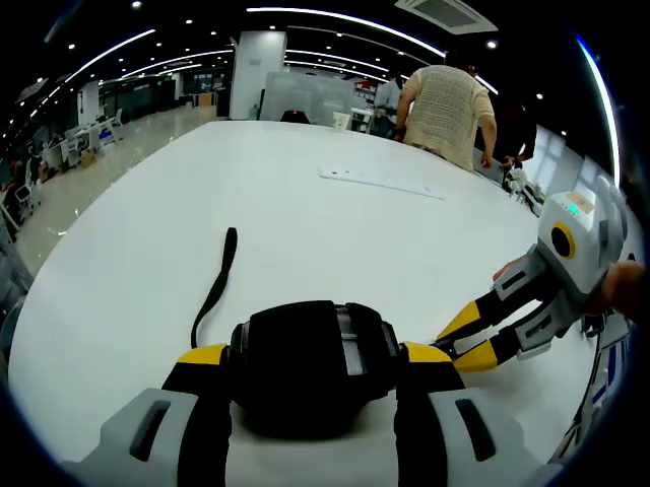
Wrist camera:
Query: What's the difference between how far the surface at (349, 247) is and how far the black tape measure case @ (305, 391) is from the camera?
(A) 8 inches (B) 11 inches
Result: A
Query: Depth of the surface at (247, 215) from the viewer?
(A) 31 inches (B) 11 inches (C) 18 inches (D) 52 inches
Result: B
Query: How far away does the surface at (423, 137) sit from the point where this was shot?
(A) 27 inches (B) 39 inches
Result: B
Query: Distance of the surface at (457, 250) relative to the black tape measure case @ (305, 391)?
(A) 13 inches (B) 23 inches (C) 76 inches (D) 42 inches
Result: A
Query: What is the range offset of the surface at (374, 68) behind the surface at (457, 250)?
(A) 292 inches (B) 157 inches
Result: B
